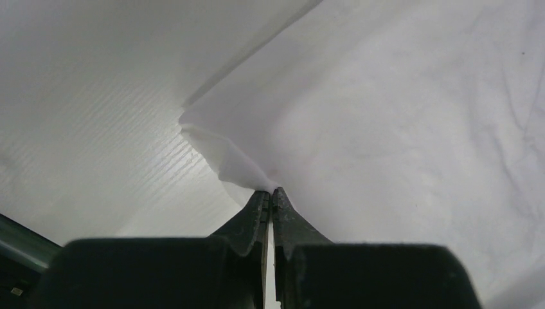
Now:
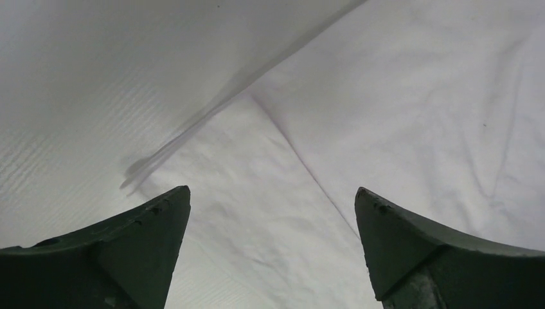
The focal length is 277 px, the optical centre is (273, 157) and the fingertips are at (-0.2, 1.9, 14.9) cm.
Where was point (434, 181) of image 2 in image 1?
[475, 112]
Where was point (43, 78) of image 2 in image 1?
out of view
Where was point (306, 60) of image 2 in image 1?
out of view
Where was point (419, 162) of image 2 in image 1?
[463, 91]
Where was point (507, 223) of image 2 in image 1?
[536, 159]
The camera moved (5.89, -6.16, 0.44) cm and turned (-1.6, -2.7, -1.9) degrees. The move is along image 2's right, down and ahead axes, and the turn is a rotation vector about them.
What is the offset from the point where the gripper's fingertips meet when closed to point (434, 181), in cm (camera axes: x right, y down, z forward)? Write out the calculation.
Match in image 1: (475, 112)
Lens distortion: small
With the camera's turn undone = (475, 112) rotated by (1.6, 2.7, 1.9) degrees = (498, 109)
Parallax in y = 109 − 181 = -72 px
Pixels from centre = 109 − 157 = -48 px
Depth = (focal length × move down − pixels from centre × move ahead) ÷ parallax = (277 × (-6.16) − (-48) × 0.44) ÷ (-72) = (-1706.32 − (-21.12)) ÷ (-72) = -1685.2 ÷ (-72) = 23.4 cm
Right of the camera ≈ 13.7 cm
Down from the camera ≈ 2.1 cm
From the fingertips = (right, down, depth) − fingertips = (13.7, 2.1, 23.4) − (-0.2, 1.9, 14.9) = (13.9, 0.2, 8.5) cm
Between the fingers? no
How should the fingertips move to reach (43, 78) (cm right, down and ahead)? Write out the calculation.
Match in image 1: out of view, so can't triangulate
Depth by eye ≈ 16.1 cm
Right of the camera ≈ -13.6 cm
Down from the camera ≈ -4.6 cm
From the fingertips = (right, down, depth) − fingertips = (-13.6, -4.6, 16.1) − (-0.2, 1.9, 14.9) = (-13.4, -6.5, 1.2) cm
Between the fingers? no
